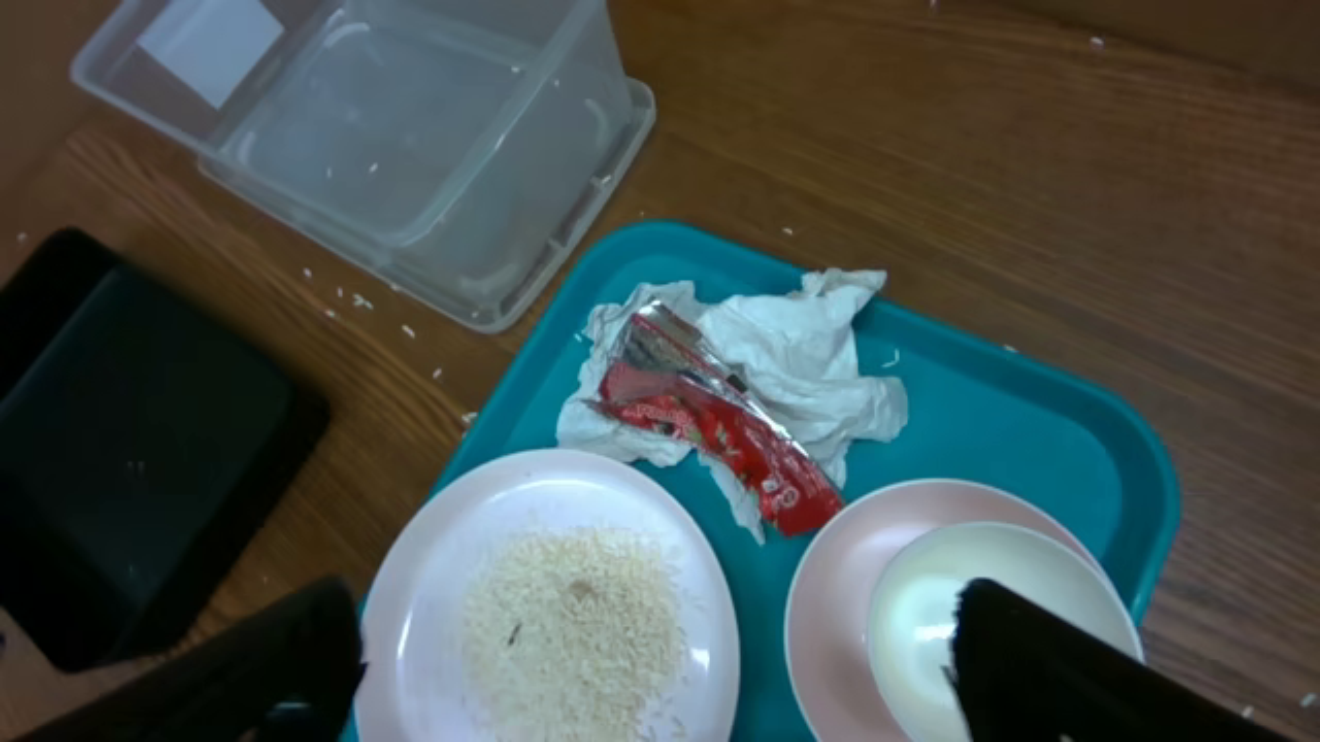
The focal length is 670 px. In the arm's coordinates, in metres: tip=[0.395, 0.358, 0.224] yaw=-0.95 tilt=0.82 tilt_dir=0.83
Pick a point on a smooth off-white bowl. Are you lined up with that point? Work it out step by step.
Smooth off-white bowl: at (964, 553)
Going straight down, the gripper lands at: (767, 620)
Gap right in the picture ≈ 0.078 m
Gap up in the picture ≈ 0.023 m
Picture right, in the arm's axes = (cos(yaw), sin(yaw)) = (cos(-0.95), sin(-0.95)) = (0.582, -0.813)
Picture up, in the arm's axes = (-sin(yaw), cos(yaw)) = (0.813, 0.582)
Move = gap right * picture right + gap up * picture up = 0.078 * (0.582, -0.813) + 0.023 * (0.813, 0.582) = (0.064, -0.050) m
Target = tip + move = (0.395, 0.358) + (0.064, -0.050) = (0.459, 0.308) m
Length of the move = sqrt(0.064^2 + (-0.050)^2) = 0.081 m
Lined up (within 0.02 m)? 0.081 >= 0.02, so no
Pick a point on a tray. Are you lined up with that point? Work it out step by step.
Tray: at (1019, 429)
Going straight down, the gripper lands at: (767, 620)
Gap right in the picture ≈ 0.118 m
Gap up in the picture ≈ 0.081 m
Picture right, in the arm's axes = (cos(yaw), sin(yaw)) = (cos(-0.95), sin(-0.95)) = (0.582, -0.813)
Picture up, in the arm's axes = (-sin(yaw), cos(yaw)) = (0.813, 0.582)
Move = gap right * picture right + gap up * picture up = 0.118 * (0.582, -0.813) + 0.081 * (0.813, 0.582) = (0.135, -0.049) m
Target = tip + move = (0.395, 0.358) + (0.135, -0.049) = (0.530, 0.309) m
Length of the move = sqrt(0.135^2 + (-0.049)^2) = 0.144 m
Lined up (within 0.02 m)? 0.144 >= 0.02, so no
